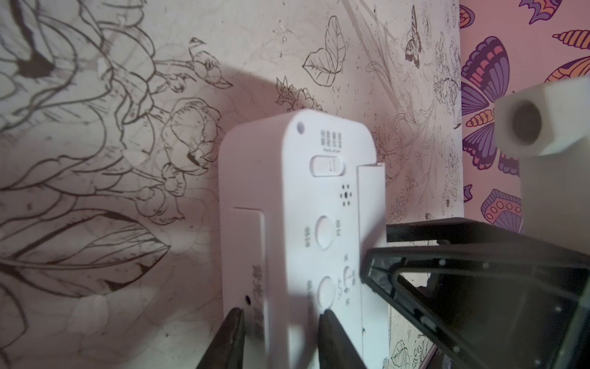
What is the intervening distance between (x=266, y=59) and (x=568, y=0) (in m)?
0.75

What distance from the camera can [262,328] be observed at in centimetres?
8.8

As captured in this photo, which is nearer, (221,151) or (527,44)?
(221,151)

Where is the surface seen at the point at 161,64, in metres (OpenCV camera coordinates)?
(-0.055, -0.046, 0.098)

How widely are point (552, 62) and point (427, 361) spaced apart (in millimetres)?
617

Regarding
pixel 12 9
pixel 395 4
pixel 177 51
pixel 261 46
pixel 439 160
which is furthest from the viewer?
pixel 439 160

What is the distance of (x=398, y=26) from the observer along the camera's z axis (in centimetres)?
30.5

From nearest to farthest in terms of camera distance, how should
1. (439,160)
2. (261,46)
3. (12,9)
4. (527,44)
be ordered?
(12,9), (261,46), (439,160), (527,44)

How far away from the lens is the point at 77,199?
7.8 centimetres

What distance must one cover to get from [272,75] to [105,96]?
0.284ft

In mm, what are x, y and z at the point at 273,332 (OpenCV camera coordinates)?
(-8, 48, 86)

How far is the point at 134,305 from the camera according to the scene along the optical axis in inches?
3.54

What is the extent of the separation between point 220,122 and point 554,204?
0.565 feet

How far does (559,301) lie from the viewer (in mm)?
103

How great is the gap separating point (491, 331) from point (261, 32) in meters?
0.18

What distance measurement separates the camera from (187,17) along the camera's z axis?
0.11 meters

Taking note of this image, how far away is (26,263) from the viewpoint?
69 millimetres

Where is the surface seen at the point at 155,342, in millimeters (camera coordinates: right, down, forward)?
(-55, 58, 95)

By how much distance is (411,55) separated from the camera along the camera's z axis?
0.34m

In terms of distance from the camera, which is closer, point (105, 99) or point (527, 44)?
point (105, 99)

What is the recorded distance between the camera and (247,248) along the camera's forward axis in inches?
3.65

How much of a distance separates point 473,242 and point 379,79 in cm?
17.0

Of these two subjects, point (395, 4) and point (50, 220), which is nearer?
point (50, 220)
